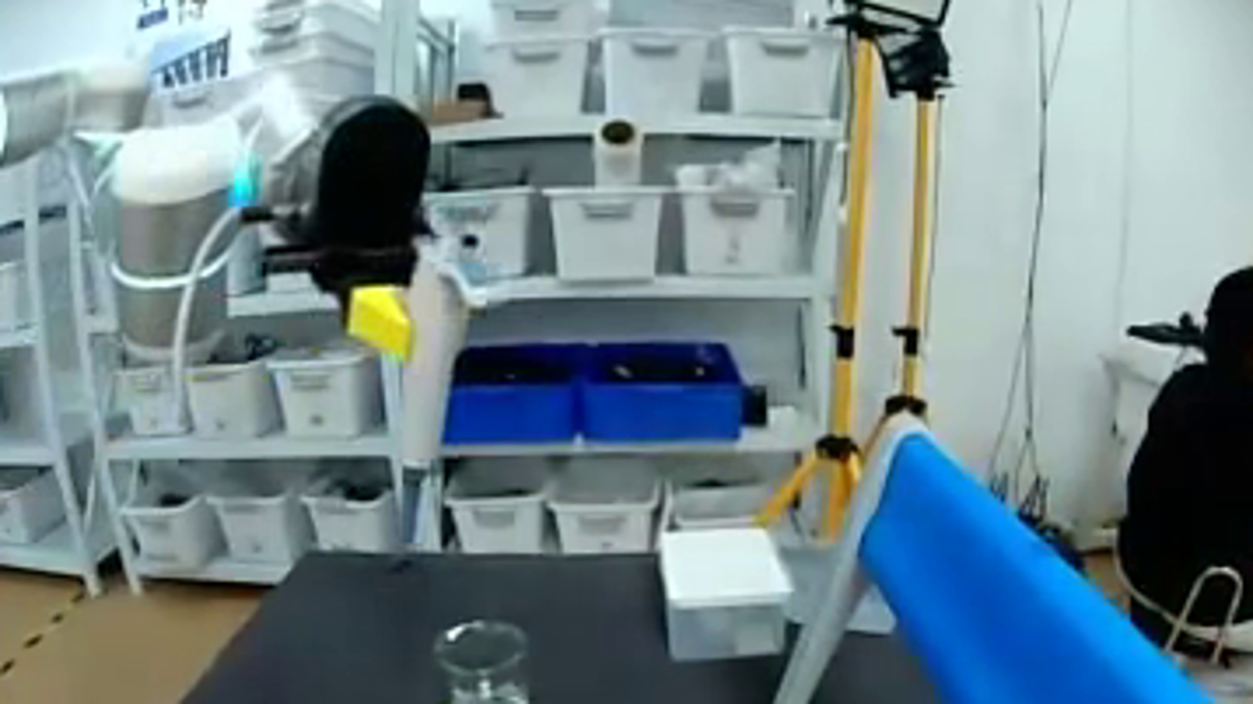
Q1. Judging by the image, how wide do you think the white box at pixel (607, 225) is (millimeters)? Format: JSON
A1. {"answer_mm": 239}

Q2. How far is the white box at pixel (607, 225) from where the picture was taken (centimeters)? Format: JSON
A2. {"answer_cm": 170.0}

